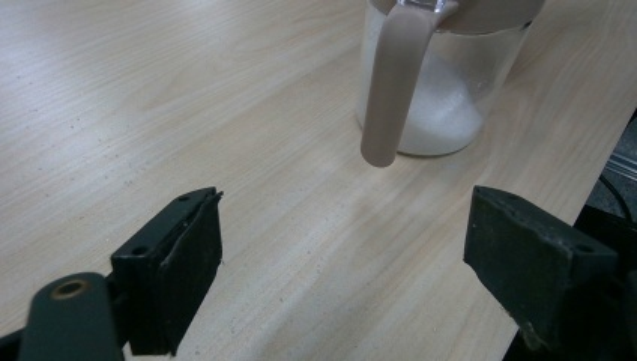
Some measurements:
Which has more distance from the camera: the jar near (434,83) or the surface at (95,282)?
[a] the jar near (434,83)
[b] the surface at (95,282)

a

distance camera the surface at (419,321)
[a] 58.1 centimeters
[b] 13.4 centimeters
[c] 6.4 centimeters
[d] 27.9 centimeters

b

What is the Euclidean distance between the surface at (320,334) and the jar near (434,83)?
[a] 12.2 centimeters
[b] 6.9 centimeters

a

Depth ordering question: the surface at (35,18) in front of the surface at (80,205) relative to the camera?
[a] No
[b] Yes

a

